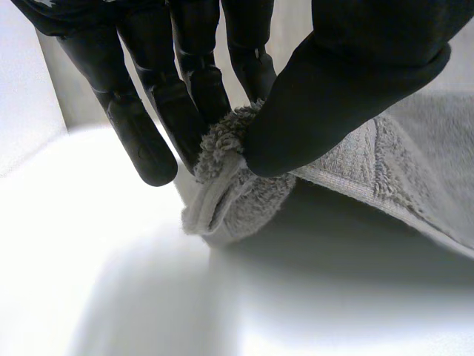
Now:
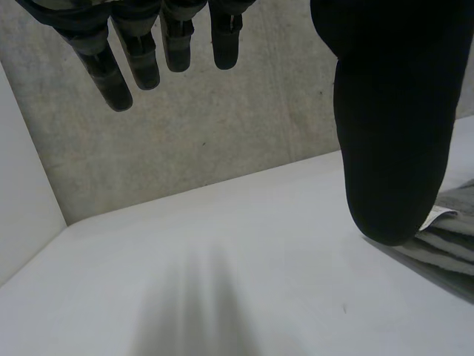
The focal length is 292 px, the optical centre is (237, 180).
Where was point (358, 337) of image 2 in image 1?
out of view
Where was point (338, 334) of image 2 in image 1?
out of view
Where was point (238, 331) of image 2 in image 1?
out of view
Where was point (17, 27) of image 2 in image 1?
out of view
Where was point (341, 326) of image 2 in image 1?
out of view
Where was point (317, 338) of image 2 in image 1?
out of view
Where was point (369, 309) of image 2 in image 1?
out of view
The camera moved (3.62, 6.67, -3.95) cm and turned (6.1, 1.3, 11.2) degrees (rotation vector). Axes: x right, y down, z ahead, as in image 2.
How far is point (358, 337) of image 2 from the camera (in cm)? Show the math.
Match in image 1: out of view, so can't triangulate
Depth by eye ~ 18.7 cm
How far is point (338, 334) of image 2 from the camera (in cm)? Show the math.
Match in image 1: out of view, so can't triangulate
Depth by eye ~ 19.4 cm
